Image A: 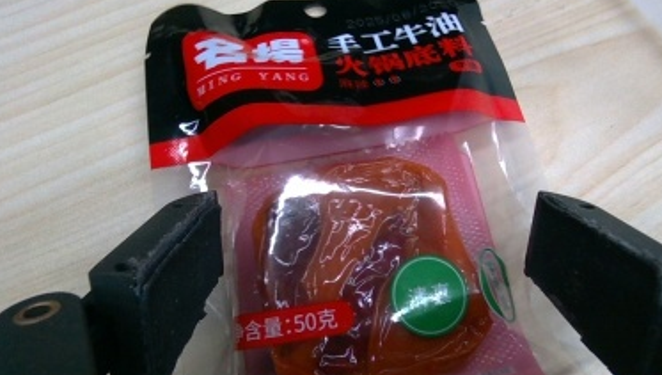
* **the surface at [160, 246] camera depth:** 0.070 m
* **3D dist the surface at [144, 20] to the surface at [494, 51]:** 0.131 m
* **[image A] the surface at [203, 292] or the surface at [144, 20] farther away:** the surface at [144, 20]
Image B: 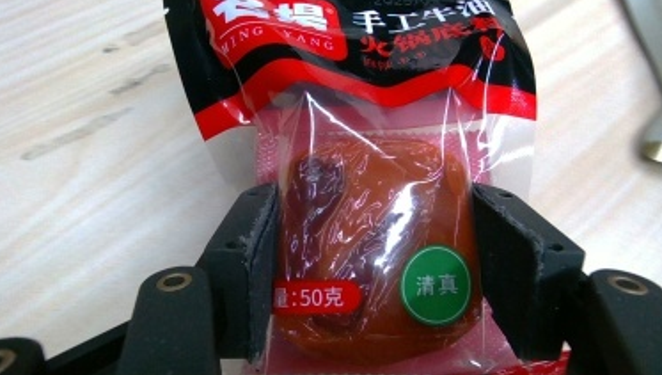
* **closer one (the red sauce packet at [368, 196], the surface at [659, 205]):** the red sauce packet at [368, 196]
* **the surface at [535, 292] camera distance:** 0.069 m
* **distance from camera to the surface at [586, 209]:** 0.182 m
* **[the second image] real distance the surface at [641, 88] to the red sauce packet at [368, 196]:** 0.213 m
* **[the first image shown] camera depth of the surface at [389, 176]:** 0.093 m
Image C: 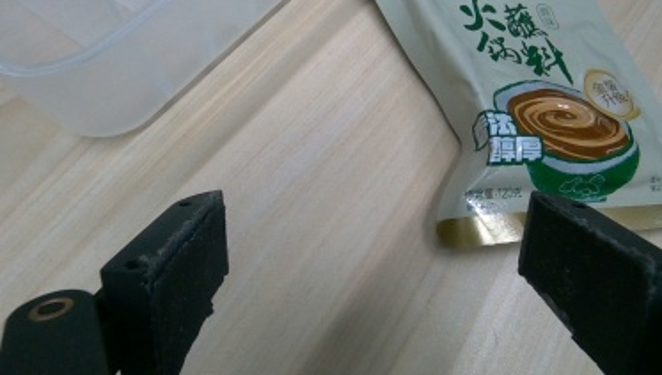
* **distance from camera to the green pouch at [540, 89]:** 0.160 m
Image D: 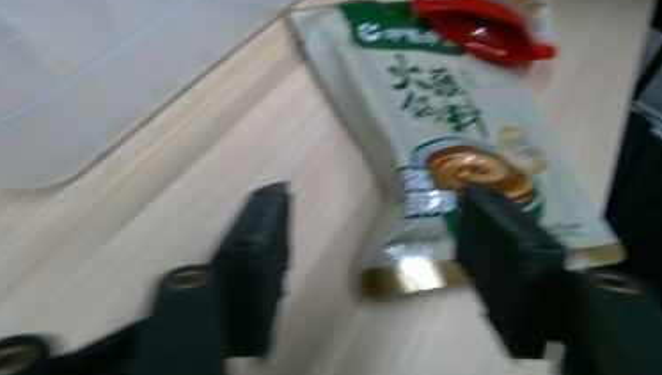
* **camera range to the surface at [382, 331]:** 0.150 m
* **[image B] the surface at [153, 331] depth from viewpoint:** 0.054 m
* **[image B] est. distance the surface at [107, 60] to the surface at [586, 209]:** 0.245 m
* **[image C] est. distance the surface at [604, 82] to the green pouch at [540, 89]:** 0.041 m
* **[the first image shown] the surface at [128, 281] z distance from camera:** 0.061 m
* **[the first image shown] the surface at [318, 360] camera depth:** 0.085 m
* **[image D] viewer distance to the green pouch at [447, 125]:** 0.187 m
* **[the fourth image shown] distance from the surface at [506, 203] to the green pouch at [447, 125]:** 0.105 m
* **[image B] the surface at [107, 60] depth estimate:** 0.191 m
